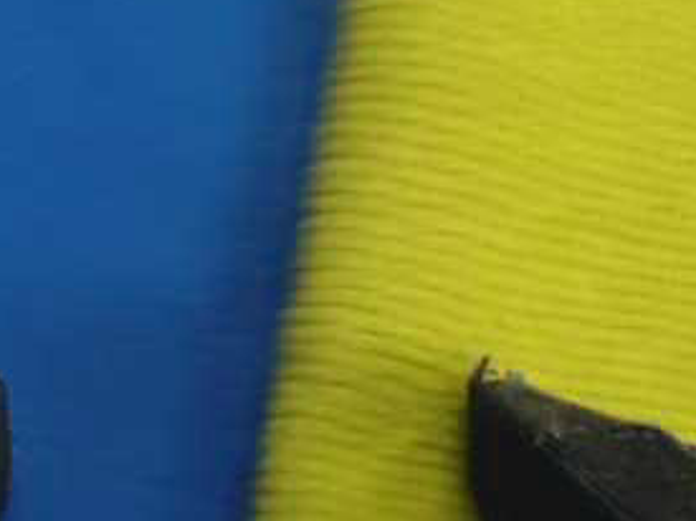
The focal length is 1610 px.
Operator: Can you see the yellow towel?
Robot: yes
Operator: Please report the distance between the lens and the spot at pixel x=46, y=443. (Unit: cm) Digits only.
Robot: 16.6
